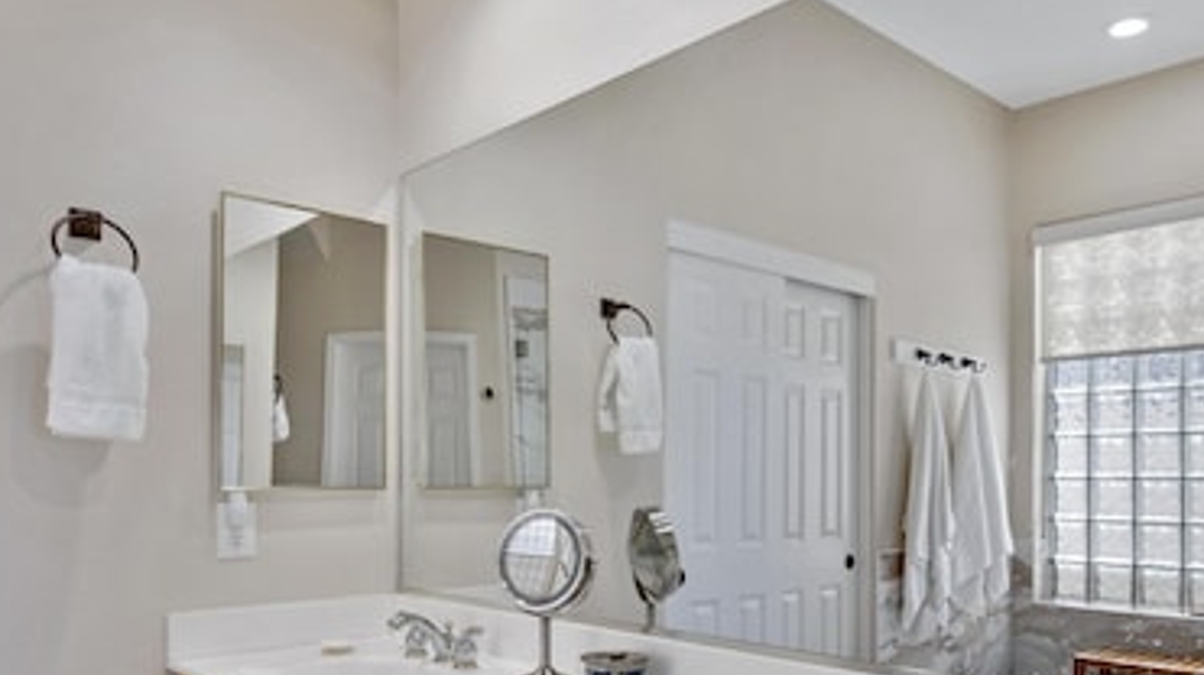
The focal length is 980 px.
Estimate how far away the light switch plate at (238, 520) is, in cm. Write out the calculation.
Edge pixels: (235, 489), (235, 559)
True size ~ 16.1 cm
Size in the image = 559 - 489 = 70 px
Depth = focal length * true size / size in the image = 980 * 16.1 / 70 = 225.4 cm
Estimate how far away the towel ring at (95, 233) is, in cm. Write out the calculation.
Edge pixels: (48, 233), (140, 251)
True size ~ 19.1 cm
Size in the image = sqrt((140 - 48)**2 + (251 - 233)**2) = 94 px
Depth = focal length * true size / size in the image = 980 * 19.1 / 94 = 199.1 cm
